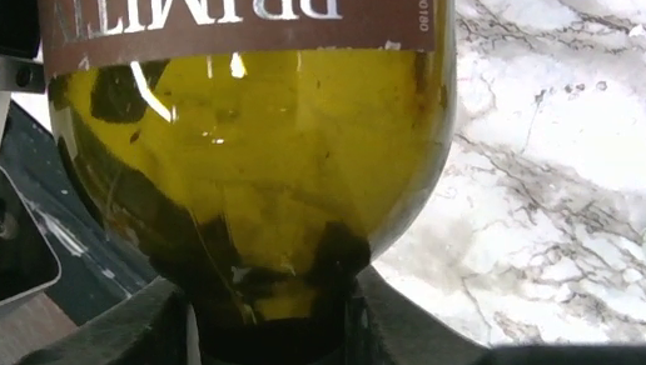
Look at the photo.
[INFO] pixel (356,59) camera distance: 3.2 inches.
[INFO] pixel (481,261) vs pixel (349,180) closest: Pixel (349,180).
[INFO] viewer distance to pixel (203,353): 4.2 inches.
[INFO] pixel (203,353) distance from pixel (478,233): 11.7 inches.
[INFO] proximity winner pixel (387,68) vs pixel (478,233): Pixel (387,68).
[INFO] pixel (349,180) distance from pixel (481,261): 12.2 inches.
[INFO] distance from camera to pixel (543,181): 14.1 inches.
